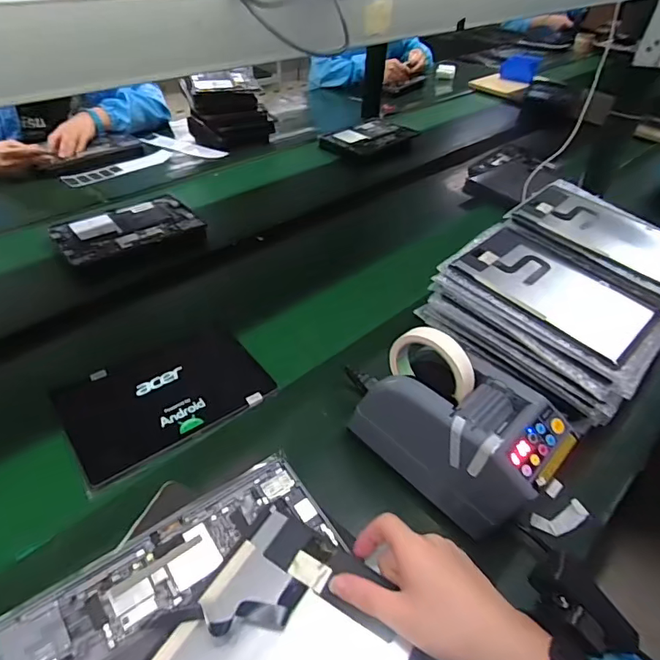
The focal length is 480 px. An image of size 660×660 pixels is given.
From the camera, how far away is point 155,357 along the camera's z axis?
67.1 cm

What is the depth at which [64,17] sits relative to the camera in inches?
10.85

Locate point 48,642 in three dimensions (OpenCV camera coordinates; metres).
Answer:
(-0.199, 0.221, 0.332)

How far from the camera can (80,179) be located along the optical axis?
43.19 inches

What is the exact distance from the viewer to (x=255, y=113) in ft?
4.139

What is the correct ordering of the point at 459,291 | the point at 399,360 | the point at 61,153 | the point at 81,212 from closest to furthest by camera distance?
the point at 399,360 < the point at 459,291 < the point at 81,212 < the point at 61,153

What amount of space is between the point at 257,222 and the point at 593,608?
1321 millimetres

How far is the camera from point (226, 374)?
25.91 inches

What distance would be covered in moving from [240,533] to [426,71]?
6.946ft

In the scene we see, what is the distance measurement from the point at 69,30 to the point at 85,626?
0.400m

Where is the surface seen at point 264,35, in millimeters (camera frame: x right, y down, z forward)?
(-46, -210, 339)

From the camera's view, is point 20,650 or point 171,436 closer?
point 20,650

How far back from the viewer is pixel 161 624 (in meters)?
0.342

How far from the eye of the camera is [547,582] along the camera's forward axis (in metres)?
0.346

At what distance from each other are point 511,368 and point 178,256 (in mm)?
602

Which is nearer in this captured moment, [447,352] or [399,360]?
[447,352]

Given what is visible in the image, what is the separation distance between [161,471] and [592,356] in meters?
0.535

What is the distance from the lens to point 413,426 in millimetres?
516

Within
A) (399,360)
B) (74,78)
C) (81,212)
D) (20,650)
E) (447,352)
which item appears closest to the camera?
(74,78)

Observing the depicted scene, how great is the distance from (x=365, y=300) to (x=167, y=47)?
0.503 m

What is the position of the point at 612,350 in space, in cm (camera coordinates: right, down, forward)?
(52.1, 3.8, 88.7)

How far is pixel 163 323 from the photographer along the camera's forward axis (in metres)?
0.712
